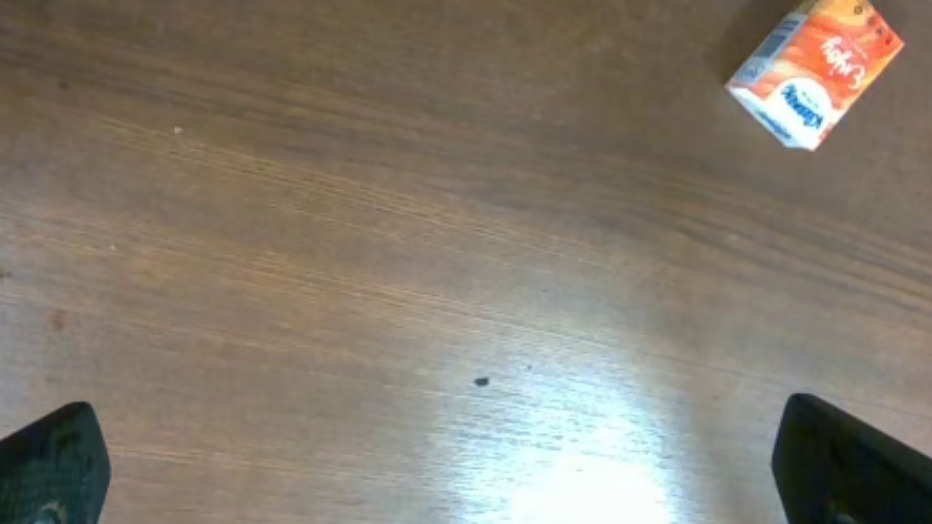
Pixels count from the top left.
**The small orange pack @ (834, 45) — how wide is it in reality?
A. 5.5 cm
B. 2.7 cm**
A.

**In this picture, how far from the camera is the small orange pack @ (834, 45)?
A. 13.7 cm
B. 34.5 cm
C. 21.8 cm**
B.

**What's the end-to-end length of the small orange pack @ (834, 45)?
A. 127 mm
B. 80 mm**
B.

